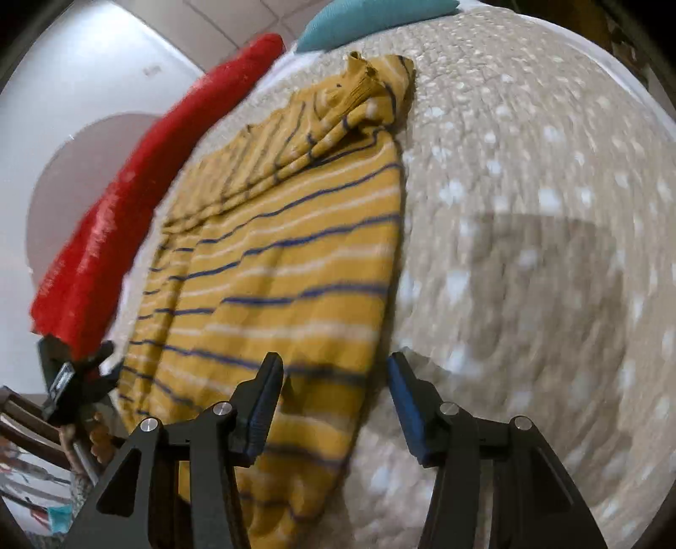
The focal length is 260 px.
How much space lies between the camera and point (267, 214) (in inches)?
8.36

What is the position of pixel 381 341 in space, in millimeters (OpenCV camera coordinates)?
(24, 26, 127)

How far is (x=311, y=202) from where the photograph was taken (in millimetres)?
188

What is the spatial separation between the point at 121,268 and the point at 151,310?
363 mm

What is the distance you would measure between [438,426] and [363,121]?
21.2cm

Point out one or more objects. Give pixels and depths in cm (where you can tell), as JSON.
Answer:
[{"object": "blue pillow", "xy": [372, 16]}, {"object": "red pillow", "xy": [126, 210], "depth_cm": 47.4}, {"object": "tan bedspread", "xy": [527, 253], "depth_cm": 10.1}]

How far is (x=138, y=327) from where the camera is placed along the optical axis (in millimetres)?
305

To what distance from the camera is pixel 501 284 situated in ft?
0.34

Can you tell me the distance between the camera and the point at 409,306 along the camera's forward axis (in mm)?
126

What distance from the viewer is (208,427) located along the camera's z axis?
0.07 m

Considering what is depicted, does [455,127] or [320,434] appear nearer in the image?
[320,434]

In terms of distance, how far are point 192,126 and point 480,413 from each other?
0.83 meters

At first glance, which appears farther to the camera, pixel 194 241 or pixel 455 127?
pixel 194 241

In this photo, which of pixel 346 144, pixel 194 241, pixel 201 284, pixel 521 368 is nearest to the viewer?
pixel 521 368

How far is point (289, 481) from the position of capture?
111mm

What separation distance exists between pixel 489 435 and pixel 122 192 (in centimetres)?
77.8

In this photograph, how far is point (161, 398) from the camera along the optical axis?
20.2 centimetres

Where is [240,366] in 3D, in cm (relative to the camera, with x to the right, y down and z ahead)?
(-6.3, 5.1, 16.2)
